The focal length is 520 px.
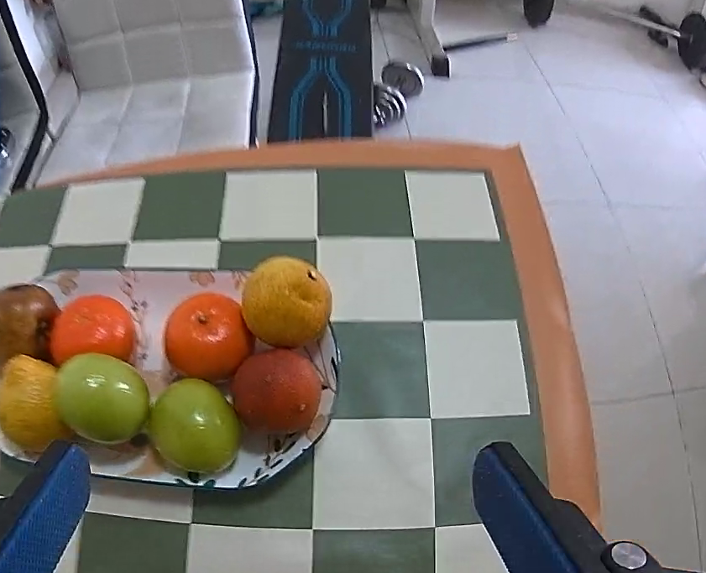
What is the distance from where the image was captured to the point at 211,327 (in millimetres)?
318

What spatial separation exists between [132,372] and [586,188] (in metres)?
1.501

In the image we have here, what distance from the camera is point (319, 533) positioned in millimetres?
306

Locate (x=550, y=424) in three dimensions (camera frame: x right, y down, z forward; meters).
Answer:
(0.146, 0.097, 0.349)

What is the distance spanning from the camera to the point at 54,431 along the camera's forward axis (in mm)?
280

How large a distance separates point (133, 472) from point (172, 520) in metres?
0.043

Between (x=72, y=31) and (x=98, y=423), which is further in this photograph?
(x=72, y=31)

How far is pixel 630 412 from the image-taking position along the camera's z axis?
1106mm

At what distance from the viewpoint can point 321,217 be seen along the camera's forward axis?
43.4 centimetres

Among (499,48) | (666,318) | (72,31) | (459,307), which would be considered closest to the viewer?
(459,307)

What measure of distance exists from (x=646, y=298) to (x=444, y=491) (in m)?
1.223

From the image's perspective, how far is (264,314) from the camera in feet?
1.010

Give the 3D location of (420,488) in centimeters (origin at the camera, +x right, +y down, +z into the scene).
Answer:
(4.7, 13.3, 32.4)

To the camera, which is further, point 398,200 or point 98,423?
point 398,200

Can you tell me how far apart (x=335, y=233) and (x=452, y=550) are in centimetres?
26.1

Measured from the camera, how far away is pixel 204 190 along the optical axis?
17.54 inches

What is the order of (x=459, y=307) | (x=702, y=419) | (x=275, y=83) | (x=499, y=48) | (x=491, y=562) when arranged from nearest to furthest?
(x=491, y=562), (x=459, y=307), (x=702, y=419), (x=275, y=83), (x=499, y=48)

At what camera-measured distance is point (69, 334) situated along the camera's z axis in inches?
12.06

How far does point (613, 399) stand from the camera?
1.124 m

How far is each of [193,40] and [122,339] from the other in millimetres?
830

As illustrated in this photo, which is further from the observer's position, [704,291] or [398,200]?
[704,291]

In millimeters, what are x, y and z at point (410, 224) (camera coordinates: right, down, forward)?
(49, -52, 435)

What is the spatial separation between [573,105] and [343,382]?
171.7cm
